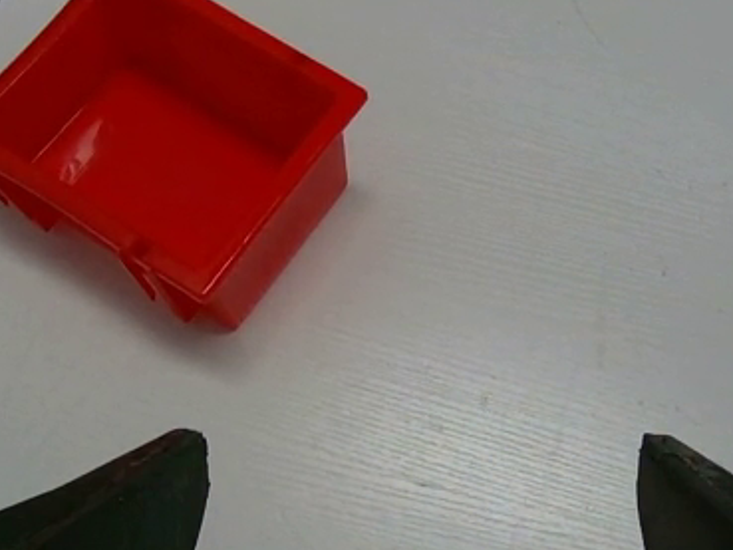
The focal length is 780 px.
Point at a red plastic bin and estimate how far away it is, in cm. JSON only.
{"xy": [157, 126], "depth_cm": 41.7}
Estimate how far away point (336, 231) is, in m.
0.41
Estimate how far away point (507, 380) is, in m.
0.39
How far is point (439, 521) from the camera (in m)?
0.37
